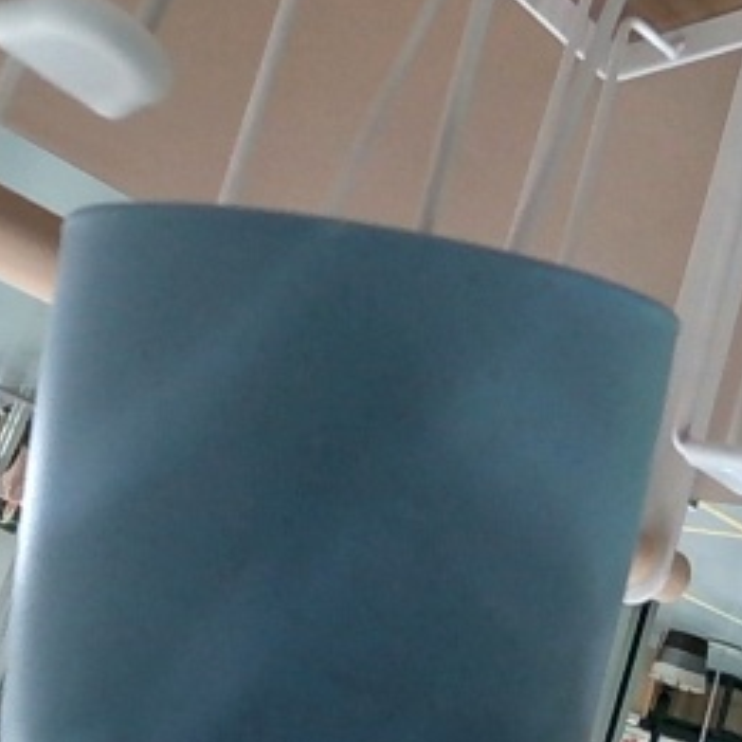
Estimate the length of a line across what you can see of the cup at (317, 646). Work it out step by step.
Real size ≈ 6.4 cm
Opposite edges: (13, 605), (602, 685)
Size in the image = sqrt((602 - 13)^2 + (685 - 605)^2) = 594 px
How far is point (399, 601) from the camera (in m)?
0.104
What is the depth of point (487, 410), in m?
0.104
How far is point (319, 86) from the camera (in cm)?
45.8
